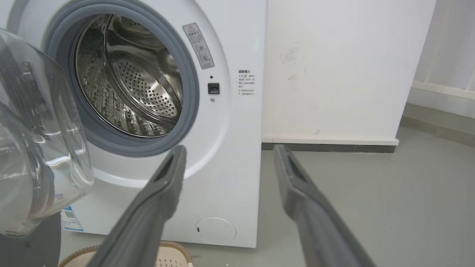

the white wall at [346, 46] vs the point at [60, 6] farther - the white wall at [346, 46]
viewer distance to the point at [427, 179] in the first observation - 932 mm
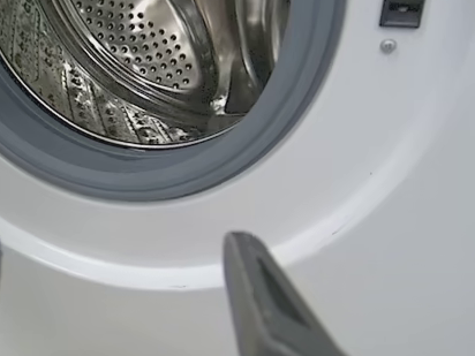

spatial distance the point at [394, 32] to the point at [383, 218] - 121 mm
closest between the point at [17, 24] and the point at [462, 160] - the point at [462, 160]
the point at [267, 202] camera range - 452 mm
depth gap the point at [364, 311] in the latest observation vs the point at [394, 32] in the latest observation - 84 mm
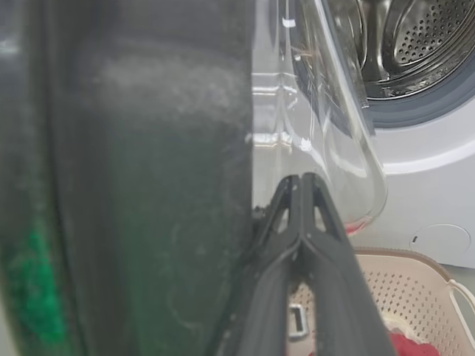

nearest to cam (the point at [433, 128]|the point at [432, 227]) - the point at [433, 128]
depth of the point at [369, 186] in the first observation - 901 mm
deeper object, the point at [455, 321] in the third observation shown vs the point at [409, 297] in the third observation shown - the point at [409, 297] in the third observation shown
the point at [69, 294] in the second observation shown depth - 530 mm
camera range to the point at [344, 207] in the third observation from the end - 802 mm
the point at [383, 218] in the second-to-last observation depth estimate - 417 mm
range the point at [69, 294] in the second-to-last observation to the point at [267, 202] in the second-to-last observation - 219 mm
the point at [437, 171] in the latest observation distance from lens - 551 mm
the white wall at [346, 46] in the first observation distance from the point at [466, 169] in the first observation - 764 mm
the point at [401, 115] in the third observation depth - 531 mm
